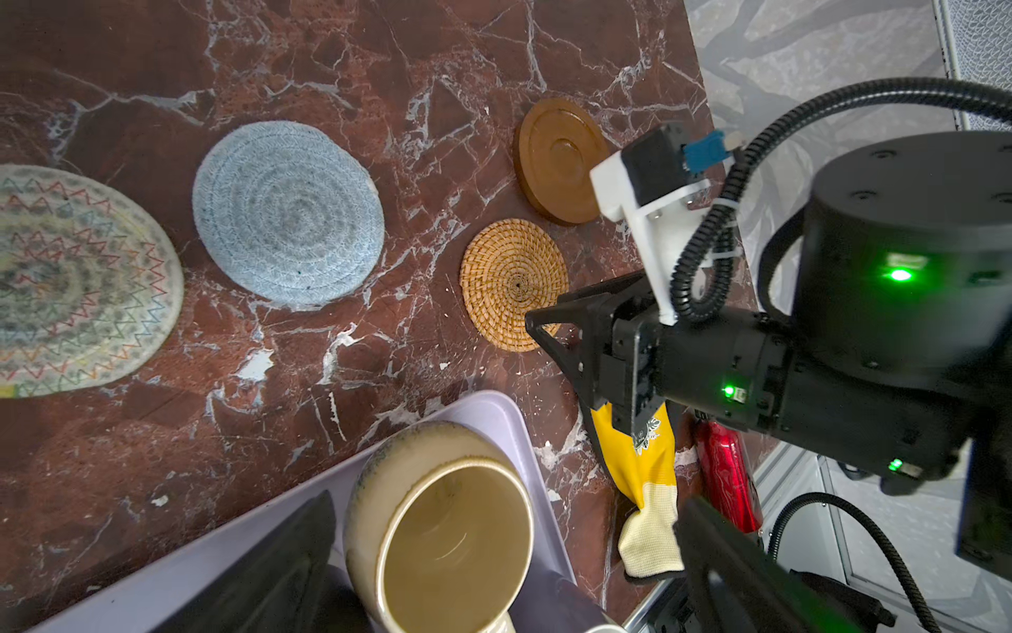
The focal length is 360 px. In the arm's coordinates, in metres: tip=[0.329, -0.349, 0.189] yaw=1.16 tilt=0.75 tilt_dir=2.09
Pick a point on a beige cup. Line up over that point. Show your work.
Beige cup: at (437, 515)
Spot straight below the gripper: (393, 435)
Offset right in the image ≈ 0.039 m
Offset up in the image ≈ -0.059 m
Image right, in the arm's axes = (cos(yaw), sin(yaw)) = (cos(1.16), sin(1.16)) = (0.399, 0.917)
Image up, in the arm's axes = (-sin(yaw), cos(yaw)) = (-0.917, 0.399)
Move = offset right * image right + offset up * image up = 0.039 * (0.399, 0.917) + (-0.059) * (-0.917, 0.399) = (0.070, 0.012) m
New position = tip + move = (0.329, -0.349) + (0.070, 0.012) = (0.399, -0.337) m
Length of the move = sqrt(0.070^2 + 0.012^2) = 0.071 m
Lined up before the move (within 0.02 m)? 0.071 >= 0.02, so no
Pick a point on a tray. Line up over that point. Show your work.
Tray: at (135, 603)
Spot straight below the gripper: (393, 435)
Offset right in the image ≈ -0.117 m
Offset up in the image ≈ -0.075 m
Image right, in the arm's axes = (cos(yaw), sin(yaw)) = (cos(1.16), sin(1.16)) = (0.399, 0.917)
Image up, in the arm's axes = (-sin(yaw), cos(yaw)) = (-0.917, 0.399)
Move = offset right * image right + offset up * image up = -0.117 * (0.399, 0.917) + (-0.075) * (-0.917, 0.399) = (0.022, -0.137) m
New position = tip + move = (0.329, -0.349) + (0.022, -0.137) = (0.351, -0.486) m
Length of the move = sqrt(0.022^2 + (-0.137)^2) = 0.139 m
Lined up before the move (within 0.02 m)? 0.139 >= 0.02, so no
